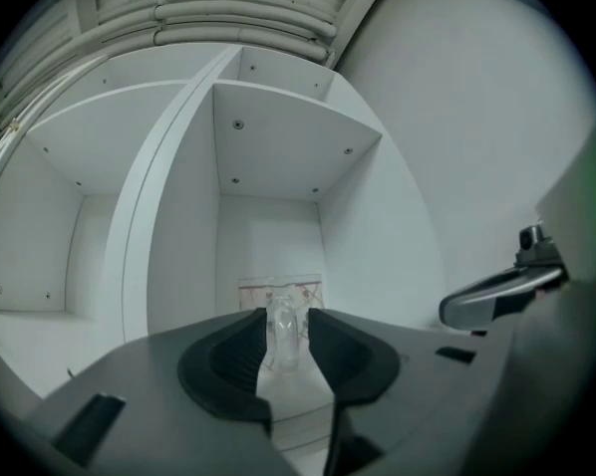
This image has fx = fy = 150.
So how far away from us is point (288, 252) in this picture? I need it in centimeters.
34.3 cm.
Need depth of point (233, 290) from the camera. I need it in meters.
0.277 m.
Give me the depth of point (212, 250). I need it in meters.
0.245 m.
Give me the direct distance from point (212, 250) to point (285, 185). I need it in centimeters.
20.5 cm.
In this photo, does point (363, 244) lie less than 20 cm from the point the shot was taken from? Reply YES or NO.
NO.
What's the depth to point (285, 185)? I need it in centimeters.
32.6 cm.
